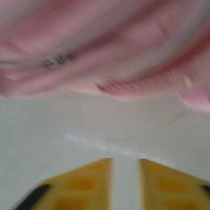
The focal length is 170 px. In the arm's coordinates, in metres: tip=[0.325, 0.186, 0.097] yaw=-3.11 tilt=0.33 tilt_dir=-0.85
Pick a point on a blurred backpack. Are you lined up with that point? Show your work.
Blurred backpack: at (116, 52)
Going straight down, the gripper lands at: (142, 122)
Error right in the image ≈ -0.025 m
Error up in the image ≈ 0.067 m
Image right, in the arm's axes = (cos(yaw), sin(yaw)) = (cos(-3.11), sin(-3.11)) = (-1.000, -0.032)
Image up, in the arm's axes = (-sin(yaw), cos(yaw)) = (0.032, -1.000)
Move = error right × image right + error up × image up = -0.025 × (-1.000, -0.032) + 0.067 × (0.032, -1.000) = (0.027, -0.066) m
Target = tip + move = (0.325, 0.186) + (0.027, -0.066) = (0.352, 0.120) m
Length of the move = √(0.027² + (-0.066)²) = 0.071 m
Lined up (within 0.02 m)? 0.071 ≥ 0.02, so no
